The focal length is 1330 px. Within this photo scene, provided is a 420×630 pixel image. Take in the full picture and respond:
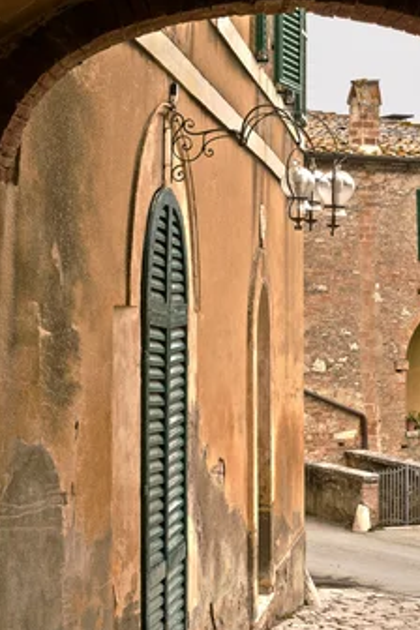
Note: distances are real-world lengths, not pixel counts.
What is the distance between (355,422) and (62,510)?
71.4 ft

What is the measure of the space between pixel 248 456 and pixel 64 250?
5273 mm

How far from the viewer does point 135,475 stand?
728 cm

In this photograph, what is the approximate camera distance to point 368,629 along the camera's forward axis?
12286 millimetres

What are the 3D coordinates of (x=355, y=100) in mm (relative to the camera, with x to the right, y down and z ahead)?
(3049, -4504, 27979)

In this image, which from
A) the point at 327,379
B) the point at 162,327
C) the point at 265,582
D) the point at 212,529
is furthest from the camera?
the point at 327,379

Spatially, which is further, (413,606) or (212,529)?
(413,606)

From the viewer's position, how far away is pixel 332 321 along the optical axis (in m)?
28.1

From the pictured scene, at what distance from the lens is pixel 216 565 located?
9.64 metres

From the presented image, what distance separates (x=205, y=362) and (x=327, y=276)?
19053 millimetres

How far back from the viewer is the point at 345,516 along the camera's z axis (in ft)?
74.5

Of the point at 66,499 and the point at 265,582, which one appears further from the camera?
the point at 265,582

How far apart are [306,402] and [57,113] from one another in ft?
70.1

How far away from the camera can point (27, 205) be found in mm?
5745

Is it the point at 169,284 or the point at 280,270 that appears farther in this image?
the point at 280,270

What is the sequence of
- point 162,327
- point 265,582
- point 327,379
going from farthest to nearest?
point 327,379, point 265,582, point 162,327

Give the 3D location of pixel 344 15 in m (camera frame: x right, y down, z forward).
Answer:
(0.56, -1.25, 5.59)

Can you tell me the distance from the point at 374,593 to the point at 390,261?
551 inches

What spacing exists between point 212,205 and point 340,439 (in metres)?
18.0

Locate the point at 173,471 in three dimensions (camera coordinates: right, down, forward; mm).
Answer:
(-224, 959, 8182)

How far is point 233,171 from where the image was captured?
10.7 meters

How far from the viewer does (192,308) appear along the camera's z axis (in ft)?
28.9

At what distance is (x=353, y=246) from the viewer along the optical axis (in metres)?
28.3
